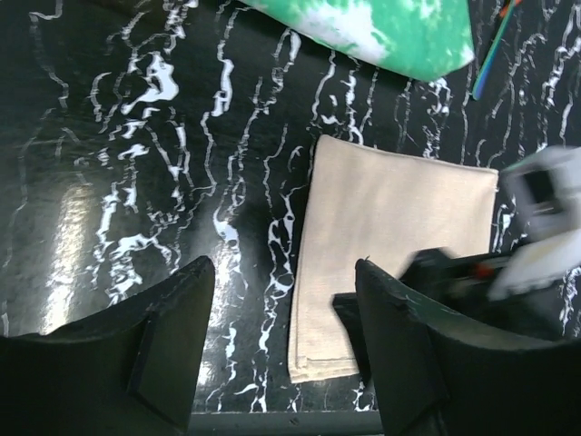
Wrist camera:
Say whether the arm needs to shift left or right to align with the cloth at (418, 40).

right

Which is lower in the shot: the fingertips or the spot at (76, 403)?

The spot at (76, 403)

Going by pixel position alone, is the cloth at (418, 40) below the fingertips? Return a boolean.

False

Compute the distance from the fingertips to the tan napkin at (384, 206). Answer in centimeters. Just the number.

26.4

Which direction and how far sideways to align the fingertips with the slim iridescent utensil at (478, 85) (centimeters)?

22.6 to the right

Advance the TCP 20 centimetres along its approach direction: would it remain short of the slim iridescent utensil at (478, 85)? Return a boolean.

True

